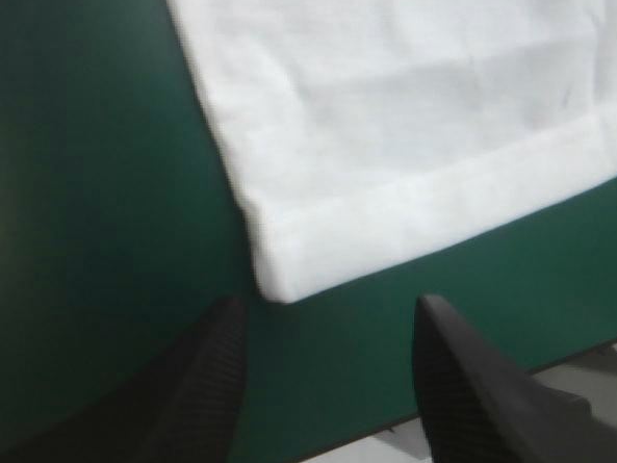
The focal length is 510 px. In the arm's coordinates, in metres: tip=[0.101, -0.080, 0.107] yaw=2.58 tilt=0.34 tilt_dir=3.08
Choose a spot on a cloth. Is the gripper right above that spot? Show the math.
Cloth: at (396, 113)
Going straight down, the gripper lands at: (301, 284)
Gap right in the picture ≈ 0.031 m
Gap up in the picture ≈ 0.048 m
Picture right, in the arm's axes = (cos(yaw), sin(yaw)) = (cos(2.58), sin(2.58)) = (-0.846, 0.533)
Picture up, in the arm's axes = (-sin(yaw), cos(yaw)) = (-0.533, -0.846)
Move = gap right · picture right + gap up · picture up = 0.031 · (-0.846, 0.533) + 0.048 · (-0.533, -0.846) = (-0.052, -0.024) m
New position = tip + move = (0.101, -0.080) + (-0.052, -0.024) = (0.049, -0.104) m
Distance to move = √((-0.052)² + (-0.024)²) = 0.057 m
Lined up (within 0.02 m)? 0.057 ≥ 0.02, so no
